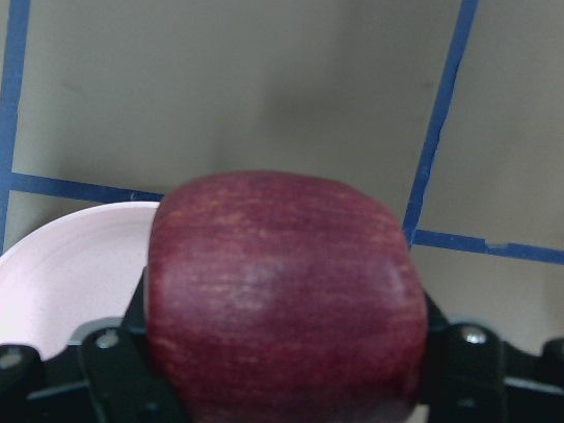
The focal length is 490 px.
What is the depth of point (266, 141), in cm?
27.9
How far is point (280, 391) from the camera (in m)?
0.109
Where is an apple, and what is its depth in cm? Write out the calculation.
Location: (286, 303)
Endpoints: (145, 297), (423, 297)
Apparent size = 423 − 145 = 278 px
True size ≈ 6.8 cm
Distance from the camera = focal length × true size / apparent size = 490 × 6.8 / 278 = 12.0 cm
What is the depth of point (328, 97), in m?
0.279
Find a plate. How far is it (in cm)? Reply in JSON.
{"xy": [71, 274], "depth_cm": 27.5}
